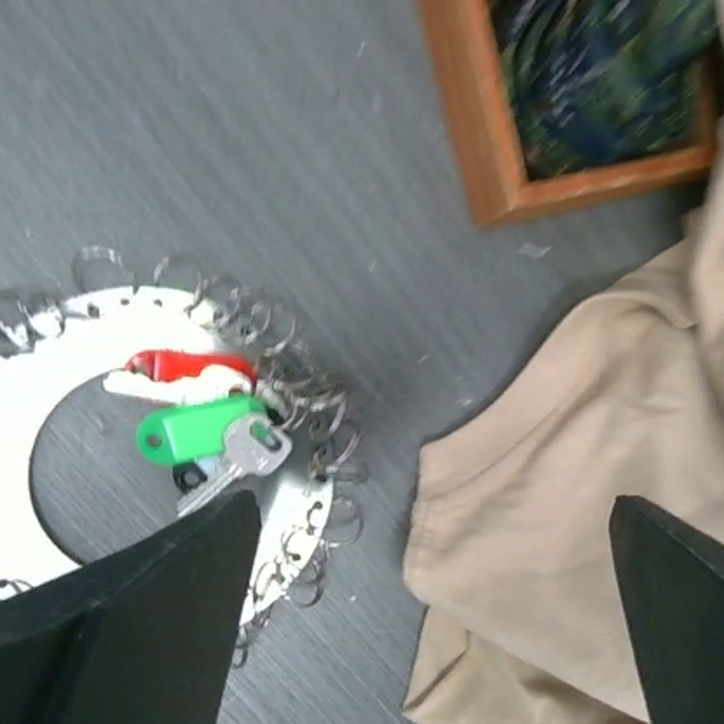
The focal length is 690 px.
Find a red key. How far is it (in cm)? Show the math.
Pixel: (175, 368)
Endpoints: (126, 363), (255, 370)
Span in pixels = sqrt((255 - 126)**2 + (370 - 363)**2) = 129 px
Actual span ~ 4.8 cm
Depth = focal length * actual span / span in pixels = 690 * 4.8 / 129 = 25.7 cm
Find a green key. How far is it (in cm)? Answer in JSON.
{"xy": [201, 430], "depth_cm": 26.3}
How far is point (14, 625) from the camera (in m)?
0.077
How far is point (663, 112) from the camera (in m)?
0.235
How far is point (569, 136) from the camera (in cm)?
24.6
